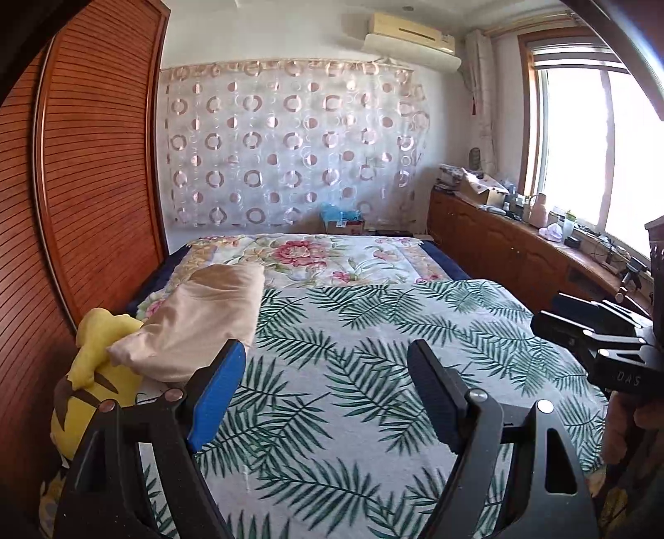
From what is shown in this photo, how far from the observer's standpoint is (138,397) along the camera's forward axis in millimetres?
218

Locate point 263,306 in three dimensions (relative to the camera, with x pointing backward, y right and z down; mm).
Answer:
(-409, -102, 45)

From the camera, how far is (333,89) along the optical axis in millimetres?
1601

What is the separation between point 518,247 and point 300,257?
1297 millimetres

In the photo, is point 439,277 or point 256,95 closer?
point 439,277

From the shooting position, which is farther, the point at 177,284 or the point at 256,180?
the point at 256,180

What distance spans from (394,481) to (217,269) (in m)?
0.407

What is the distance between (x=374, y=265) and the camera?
117.3 cm

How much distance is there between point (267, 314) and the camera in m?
0.391

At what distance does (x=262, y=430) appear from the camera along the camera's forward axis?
0.219 metres

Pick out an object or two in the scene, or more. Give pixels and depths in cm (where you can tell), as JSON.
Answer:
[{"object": "bright window", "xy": [589, 145]}, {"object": "reddish-brown slatted wooden wardrobe door", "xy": [91, 178]}, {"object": "folded beige cloth garment", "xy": [199, 319], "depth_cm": 31.6}, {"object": "low brown wooden cabinet", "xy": [498, 249], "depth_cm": 140.0}]

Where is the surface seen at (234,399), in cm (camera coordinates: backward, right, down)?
(-24.8, -10.1, 13.4)

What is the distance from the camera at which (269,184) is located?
1890mm

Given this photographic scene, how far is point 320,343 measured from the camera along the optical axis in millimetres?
341

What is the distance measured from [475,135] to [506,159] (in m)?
0.420

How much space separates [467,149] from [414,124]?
628 mm

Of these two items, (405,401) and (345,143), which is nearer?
(405,401)

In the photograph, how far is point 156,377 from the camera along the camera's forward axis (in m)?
0.230
